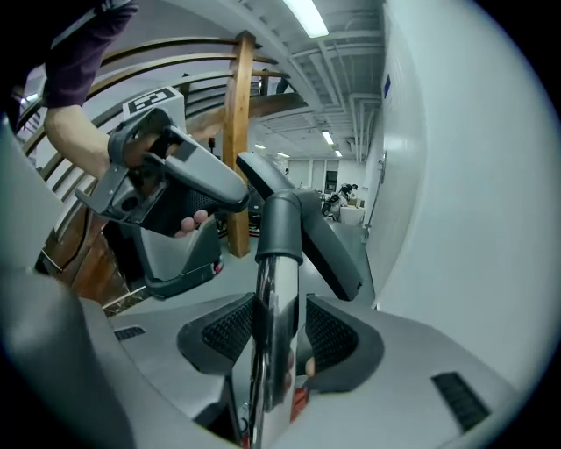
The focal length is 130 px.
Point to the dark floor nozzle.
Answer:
[331,250]

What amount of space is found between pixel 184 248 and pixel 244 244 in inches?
25.08

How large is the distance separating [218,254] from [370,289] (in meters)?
1.288

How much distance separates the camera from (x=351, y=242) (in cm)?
181.3

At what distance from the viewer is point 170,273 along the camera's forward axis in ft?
2.324

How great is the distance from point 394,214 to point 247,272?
49.37 inches

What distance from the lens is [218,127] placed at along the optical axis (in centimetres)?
92.8

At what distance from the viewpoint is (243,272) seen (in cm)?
111.2

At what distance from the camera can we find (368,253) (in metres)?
1.323

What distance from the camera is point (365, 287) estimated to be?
0.920 metres

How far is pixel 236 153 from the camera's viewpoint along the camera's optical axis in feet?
3.241

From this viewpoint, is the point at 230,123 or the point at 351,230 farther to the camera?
the point at 351,230

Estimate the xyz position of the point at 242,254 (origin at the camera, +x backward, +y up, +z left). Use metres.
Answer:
(-1.335, -0.298, 0.394)

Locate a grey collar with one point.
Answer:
[280,230]

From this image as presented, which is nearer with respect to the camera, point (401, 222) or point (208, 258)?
point (401, 222)

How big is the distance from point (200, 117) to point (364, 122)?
133.76 inches

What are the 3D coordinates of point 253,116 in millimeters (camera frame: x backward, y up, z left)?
(-1207, 1241, 293)

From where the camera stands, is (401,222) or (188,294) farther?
(188,294)

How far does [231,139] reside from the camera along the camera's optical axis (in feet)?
3.072
